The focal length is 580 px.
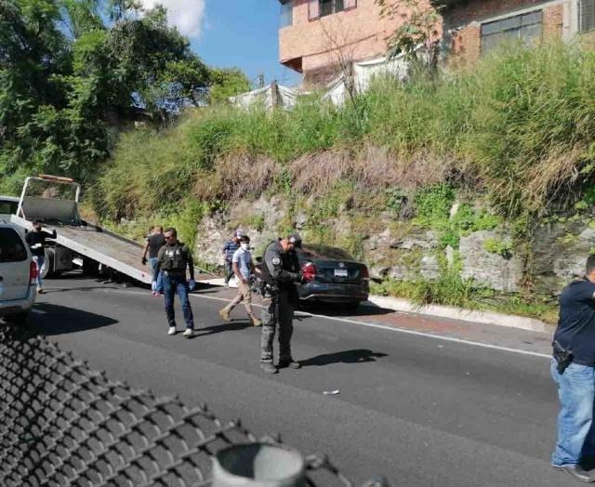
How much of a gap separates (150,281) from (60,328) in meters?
4.10

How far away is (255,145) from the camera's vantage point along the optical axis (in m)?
18.0

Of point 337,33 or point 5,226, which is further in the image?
point 337,33

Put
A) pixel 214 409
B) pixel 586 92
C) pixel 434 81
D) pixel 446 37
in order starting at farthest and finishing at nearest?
1. pixel 446 37
2. pixel 434 81
3. pixel 586 92
4. pixel 214 409

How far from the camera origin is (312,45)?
25.4 m

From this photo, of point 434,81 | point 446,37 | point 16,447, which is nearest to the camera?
point 16,447

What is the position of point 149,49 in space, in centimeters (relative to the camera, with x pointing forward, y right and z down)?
(2581, -655, -856)

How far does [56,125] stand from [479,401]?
22.1 meters

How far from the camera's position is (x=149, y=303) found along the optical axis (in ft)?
39.5

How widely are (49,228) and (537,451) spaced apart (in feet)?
45.9

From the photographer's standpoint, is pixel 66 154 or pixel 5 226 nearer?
pixel 5 226

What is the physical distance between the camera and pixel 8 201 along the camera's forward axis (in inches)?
666

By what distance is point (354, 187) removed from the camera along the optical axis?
49.4 ft

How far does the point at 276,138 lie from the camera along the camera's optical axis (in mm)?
17641

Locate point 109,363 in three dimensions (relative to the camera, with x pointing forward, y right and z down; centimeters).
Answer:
(711, -229, 146)

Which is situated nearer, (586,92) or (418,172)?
(586,92)

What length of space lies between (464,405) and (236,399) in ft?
7.65

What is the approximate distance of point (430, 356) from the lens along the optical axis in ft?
27.2

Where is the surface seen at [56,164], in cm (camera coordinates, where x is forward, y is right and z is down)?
(2416, -997, -329)

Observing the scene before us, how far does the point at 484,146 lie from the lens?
12.4m

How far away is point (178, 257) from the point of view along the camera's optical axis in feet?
28.9

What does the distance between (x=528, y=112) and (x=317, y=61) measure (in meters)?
14.9

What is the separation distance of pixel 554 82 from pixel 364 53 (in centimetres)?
1302
